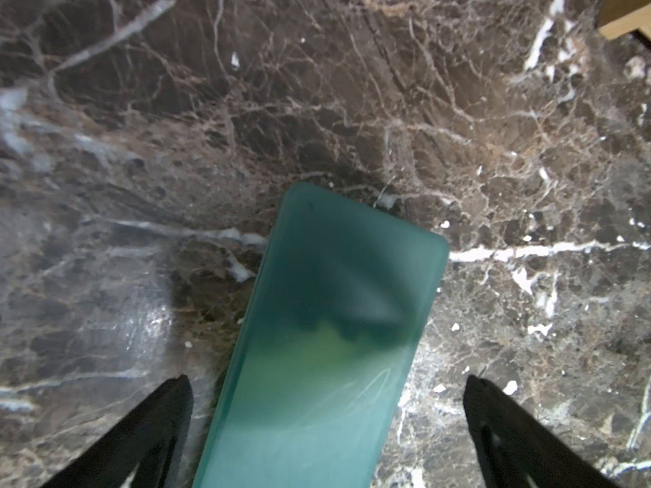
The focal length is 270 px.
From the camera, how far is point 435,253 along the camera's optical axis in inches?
4.16

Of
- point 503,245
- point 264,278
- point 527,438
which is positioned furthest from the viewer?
point 503,245

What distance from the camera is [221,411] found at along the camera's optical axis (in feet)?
0.319

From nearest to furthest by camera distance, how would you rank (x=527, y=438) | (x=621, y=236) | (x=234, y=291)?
(x=527, y=438) < (x=234, y=291) < (x=621, y=236)

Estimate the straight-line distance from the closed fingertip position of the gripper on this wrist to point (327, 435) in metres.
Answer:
0.023

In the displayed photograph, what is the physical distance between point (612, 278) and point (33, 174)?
29.6 centimetres

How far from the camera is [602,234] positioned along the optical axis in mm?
163

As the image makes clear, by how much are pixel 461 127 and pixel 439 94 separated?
0.062ft

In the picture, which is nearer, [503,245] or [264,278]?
[264,278]

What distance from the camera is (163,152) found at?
103 mm

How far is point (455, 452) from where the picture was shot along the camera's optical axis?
6.32 inches

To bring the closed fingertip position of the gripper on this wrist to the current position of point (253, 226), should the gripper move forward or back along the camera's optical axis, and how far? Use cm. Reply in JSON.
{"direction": "forward", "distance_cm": 1.8}

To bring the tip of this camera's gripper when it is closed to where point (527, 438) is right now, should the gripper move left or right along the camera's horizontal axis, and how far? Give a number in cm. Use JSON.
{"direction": "right", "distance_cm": 4.8}

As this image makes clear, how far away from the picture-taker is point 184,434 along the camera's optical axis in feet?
0.307

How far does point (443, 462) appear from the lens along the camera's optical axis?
0.524ft

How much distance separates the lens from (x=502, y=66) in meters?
0.130

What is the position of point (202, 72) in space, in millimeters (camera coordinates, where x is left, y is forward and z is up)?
(46, 102, 60)

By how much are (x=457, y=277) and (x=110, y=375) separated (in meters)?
0.160

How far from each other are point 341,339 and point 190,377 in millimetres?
68

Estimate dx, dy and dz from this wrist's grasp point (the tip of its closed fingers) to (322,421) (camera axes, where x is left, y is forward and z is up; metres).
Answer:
(0.004, 0.009, -0.015)

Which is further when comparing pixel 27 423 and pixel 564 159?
pixel 564 159

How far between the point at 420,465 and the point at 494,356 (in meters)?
0.071

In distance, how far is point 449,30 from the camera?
0.396 ft

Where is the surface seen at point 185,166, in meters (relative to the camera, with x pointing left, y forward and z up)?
(0.053, 0.105, 0.028)

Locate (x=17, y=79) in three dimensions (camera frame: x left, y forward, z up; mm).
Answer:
(100, 90, 50)

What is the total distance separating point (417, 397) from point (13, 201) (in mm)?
188

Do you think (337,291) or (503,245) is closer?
(337,291)
